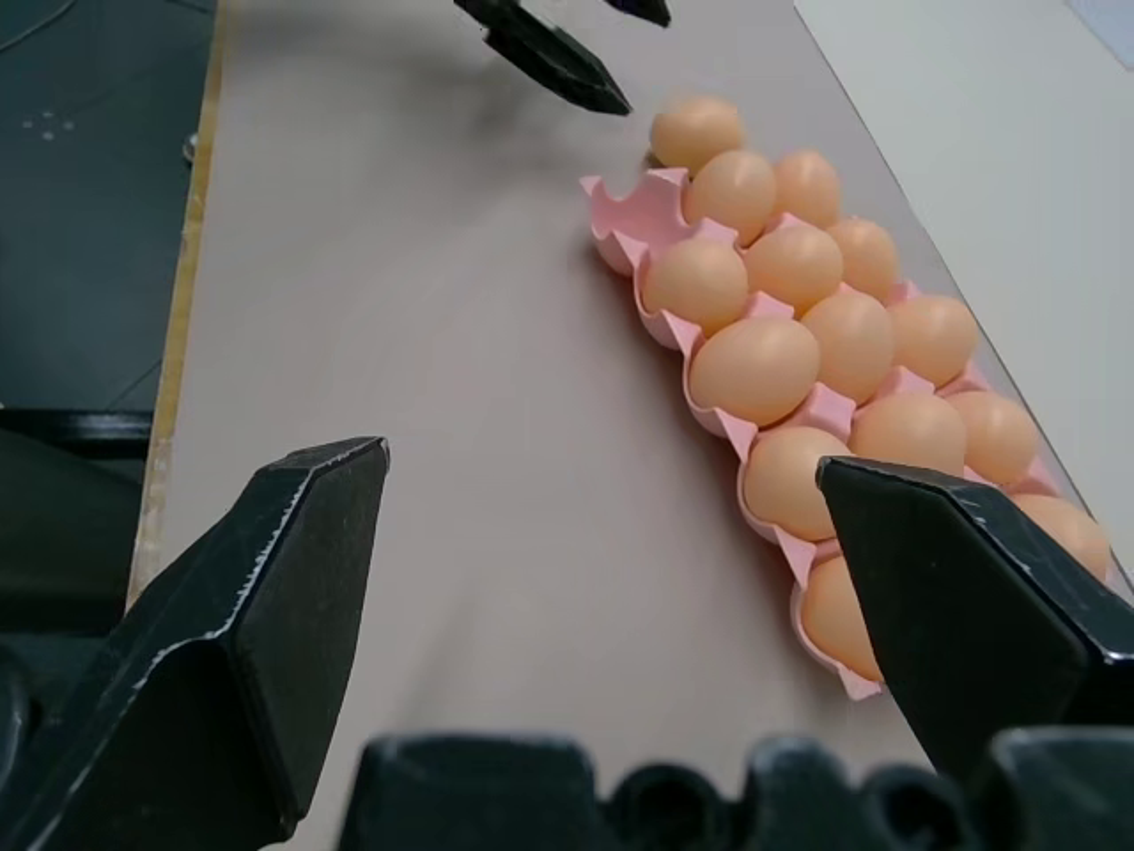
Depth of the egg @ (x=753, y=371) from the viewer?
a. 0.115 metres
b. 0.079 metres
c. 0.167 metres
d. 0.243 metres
d
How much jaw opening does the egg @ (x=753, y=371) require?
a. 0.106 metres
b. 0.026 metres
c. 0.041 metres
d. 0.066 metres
c
